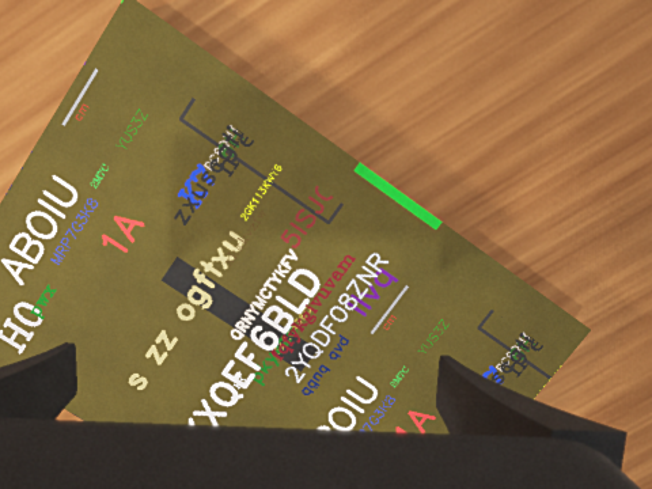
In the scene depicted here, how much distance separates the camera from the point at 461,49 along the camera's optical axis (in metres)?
0.203

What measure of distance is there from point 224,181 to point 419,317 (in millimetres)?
101

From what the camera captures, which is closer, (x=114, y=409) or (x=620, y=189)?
(x=114, y=409)

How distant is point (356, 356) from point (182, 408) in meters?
0.081

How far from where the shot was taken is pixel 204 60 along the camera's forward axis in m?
0.179

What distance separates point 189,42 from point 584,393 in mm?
241

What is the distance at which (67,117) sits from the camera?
0.177m

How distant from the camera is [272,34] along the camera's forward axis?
0.194m

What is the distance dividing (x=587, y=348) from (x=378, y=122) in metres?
0.147

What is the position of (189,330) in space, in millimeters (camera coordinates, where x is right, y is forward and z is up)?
(-59, 196, -37)

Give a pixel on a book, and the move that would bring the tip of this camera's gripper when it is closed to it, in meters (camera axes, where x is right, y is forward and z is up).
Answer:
[232, 262], offset (-0.019, 0.059, 0.030)

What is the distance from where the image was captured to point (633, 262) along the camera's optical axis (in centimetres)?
22.7

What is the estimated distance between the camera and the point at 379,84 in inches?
7.97

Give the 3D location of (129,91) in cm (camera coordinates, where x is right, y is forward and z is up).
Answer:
(-7.8, 17.8, 6.1)

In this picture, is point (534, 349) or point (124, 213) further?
point (534, 349)

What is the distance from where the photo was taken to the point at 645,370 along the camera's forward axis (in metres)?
0.237

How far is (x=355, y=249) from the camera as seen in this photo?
19.7 cm
